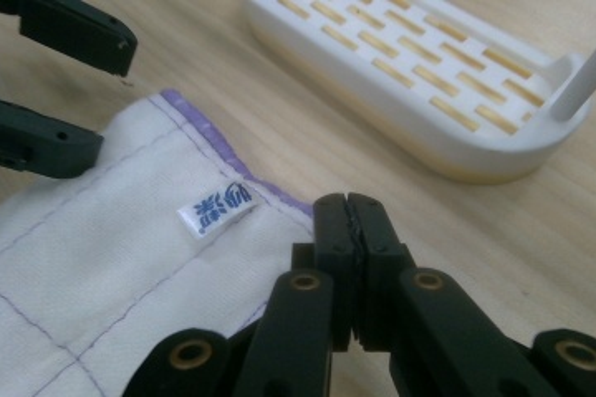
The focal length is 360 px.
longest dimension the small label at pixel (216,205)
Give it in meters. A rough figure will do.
~0.02 m

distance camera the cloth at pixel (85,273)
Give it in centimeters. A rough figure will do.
~13 cm

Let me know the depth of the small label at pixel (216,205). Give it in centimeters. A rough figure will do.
~12 cm

